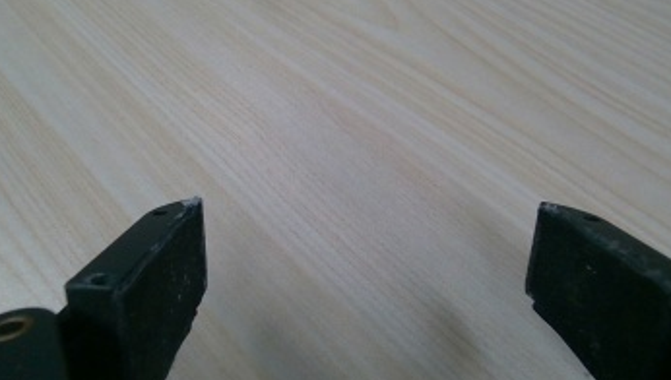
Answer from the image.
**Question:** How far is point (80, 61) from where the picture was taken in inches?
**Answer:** Measured from the camera, point (80, 61) is 6.3 inches away.

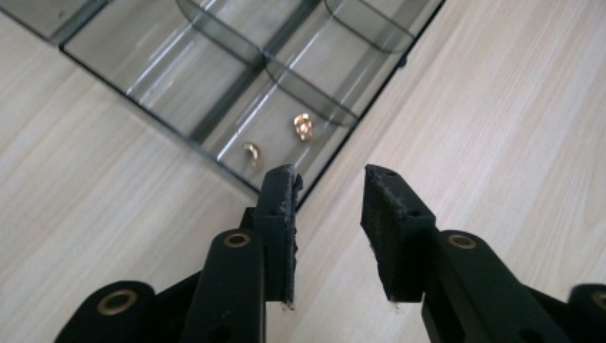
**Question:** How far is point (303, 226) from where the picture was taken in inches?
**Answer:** Measured from the camera, point (303, 226) is 6.7 inches away.

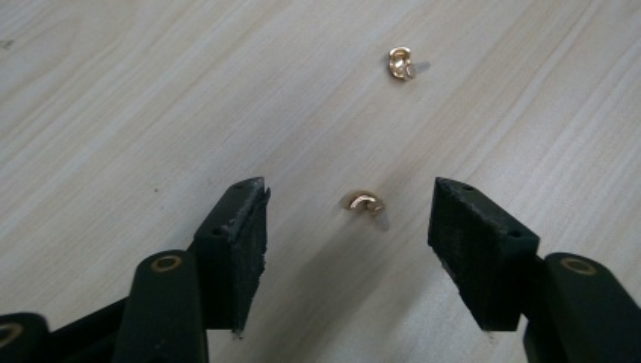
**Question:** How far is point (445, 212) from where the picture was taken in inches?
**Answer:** Measured from the camera, point (445, 212) is 3.6 inches away.

